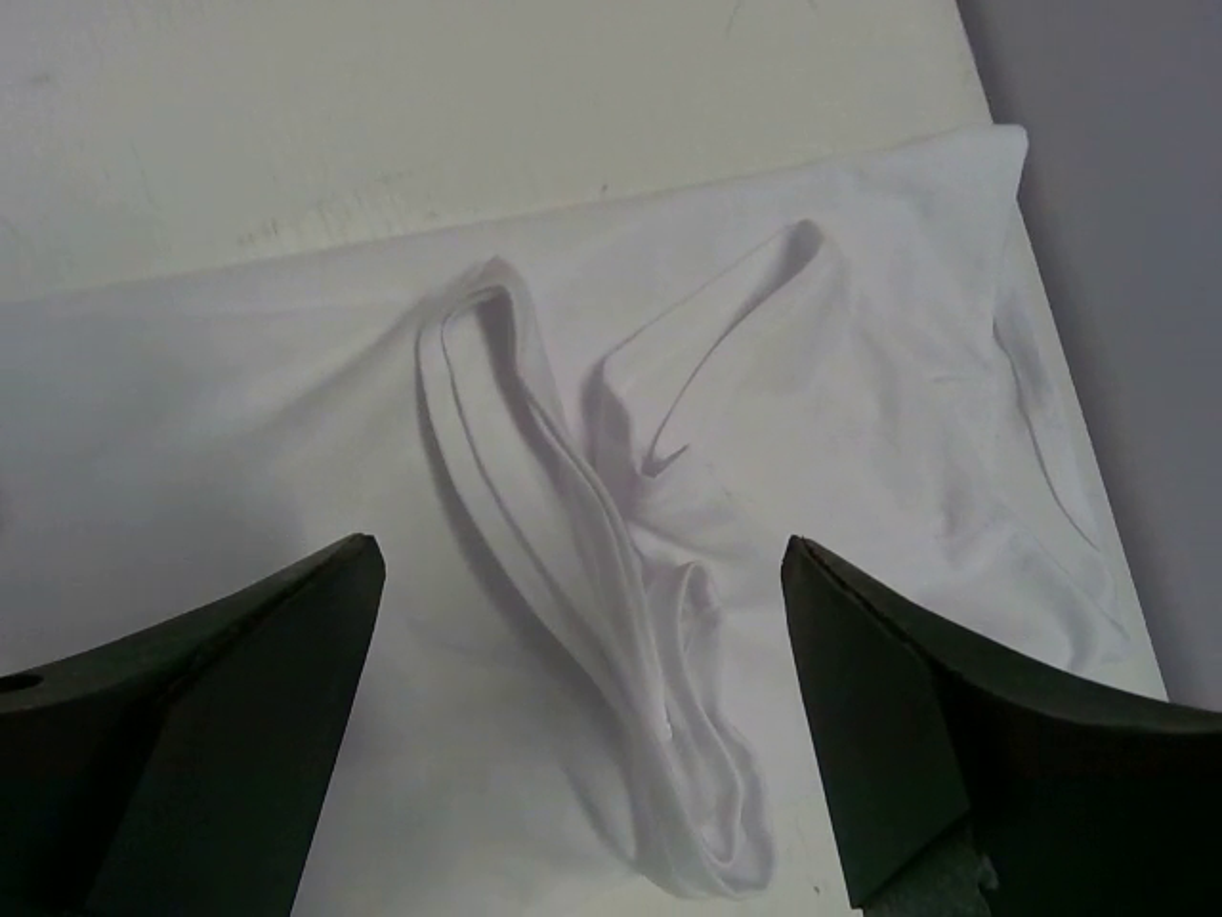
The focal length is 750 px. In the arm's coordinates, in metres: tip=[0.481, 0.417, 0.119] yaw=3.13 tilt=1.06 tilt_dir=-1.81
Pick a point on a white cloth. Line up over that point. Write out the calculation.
White cloth: at (846, 392)
Spot straight below the gripper: (478, 557)
Gap right in the picture ≈ 0.143 m
Gap up in the picture ≈ 0.066 m
Picture right, in the arm's axes = (cos(yaw), sin(yaw)) = (cos(3.13), sin(3.13)) = (-1.000, 0.012)
Picture up, in the arm's axes = (-sin(yaw), cos(yaw)) = (-0.012, -1.000)
Move = gap right × picture right + gap up × picture up = 0.143 × (-1.000, 0.012) + 0.066 × (-0.012, -1.000) = (-0.144, -0.064) m
Goal = tip + move = (0.481, 0.417) + (-0.144, -0.064) = (0.337, 0.353) m
Distance to move = √((-0.144)² + (-0.064)²) = 0.158 m
Lined up before moving (within 0.02 m)? 0.158 ≥ 0.02, so no
